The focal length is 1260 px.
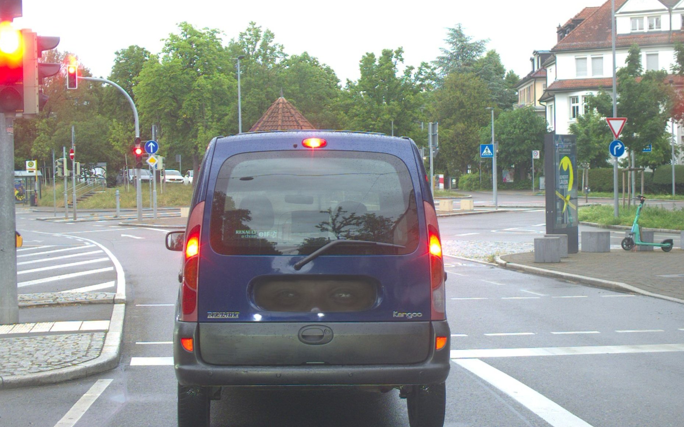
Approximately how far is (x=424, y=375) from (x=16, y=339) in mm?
6020

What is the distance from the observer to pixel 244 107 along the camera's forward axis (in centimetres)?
7972

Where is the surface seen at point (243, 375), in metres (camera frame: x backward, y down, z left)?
(-6.97, 0.89, 0.54)

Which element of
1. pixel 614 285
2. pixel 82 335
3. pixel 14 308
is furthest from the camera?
pixel 614 285

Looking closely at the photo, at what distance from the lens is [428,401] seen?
7367mm

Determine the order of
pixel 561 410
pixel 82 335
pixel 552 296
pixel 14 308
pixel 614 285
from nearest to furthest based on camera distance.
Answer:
pixel 561 410, pixel 82 335, pixel 14 308, pixel 552 296, pixel 614 285

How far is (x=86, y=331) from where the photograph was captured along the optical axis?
43.1 feet

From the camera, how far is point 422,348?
7086 mm

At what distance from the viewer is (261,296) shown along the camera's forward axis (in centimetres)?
704

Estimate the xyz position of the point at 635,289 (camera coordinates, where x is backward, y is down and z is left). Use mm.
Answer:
(-17890, 1072, -4151)

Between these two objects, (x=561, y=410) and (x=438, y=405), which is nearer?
(x=438, y=405)

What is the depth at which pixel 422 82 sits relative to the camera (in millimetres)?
77758

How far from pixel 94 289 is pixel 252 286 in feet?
41.0

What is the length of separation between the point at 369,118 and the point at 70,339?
68586 mm

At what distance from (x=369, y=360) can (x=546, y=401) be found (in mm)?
2417

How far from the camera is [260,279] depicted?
7012 mm

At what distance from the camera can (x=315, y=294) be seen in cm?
702

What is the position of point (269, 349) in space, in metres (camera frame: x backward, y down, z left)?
(-6.97, 0.75, 0.40)

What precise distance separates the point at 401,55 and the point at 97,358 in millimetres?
69592

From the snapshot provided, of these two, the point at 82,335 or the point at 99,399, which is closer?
the point at 99,399

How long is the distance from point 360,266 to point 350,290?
0.47 feet

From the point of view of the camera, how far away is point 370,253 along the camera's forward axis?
7.07 metres

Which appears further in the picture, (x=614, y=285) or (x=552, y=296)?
(x=614, y=285)
